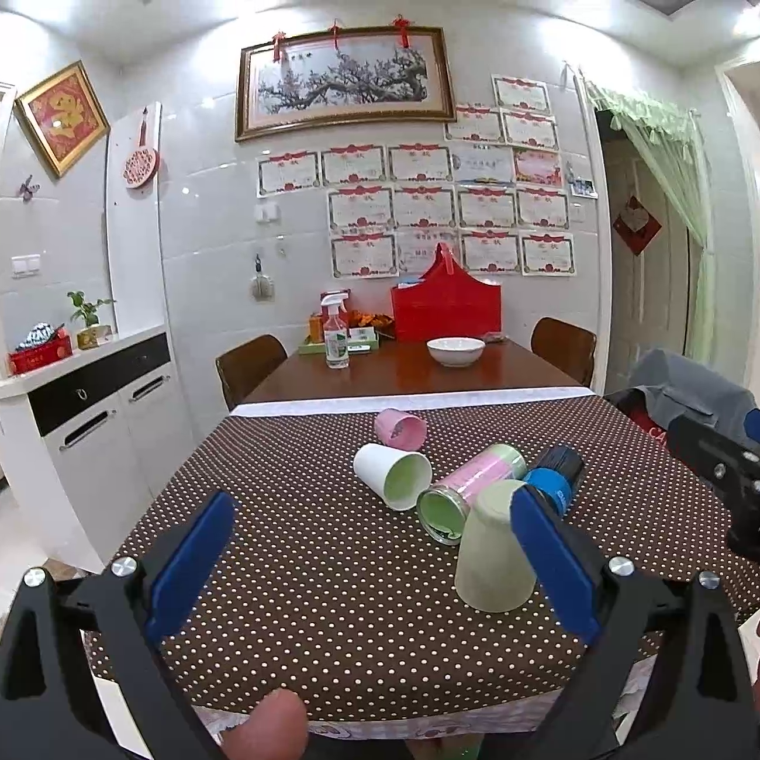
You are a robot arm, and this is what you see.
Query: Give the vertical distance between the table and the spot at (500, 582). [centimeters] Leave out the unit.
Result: 4.2
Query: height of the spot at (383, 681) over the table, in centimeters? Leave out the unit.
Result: 0.0
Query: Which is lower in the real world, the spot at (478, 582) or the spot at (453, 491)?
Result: spot at (478, 582)
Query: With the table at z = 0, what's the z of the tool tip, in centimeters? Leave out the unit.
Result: 20.6
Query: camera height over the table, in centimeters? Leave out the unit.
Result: 28.2
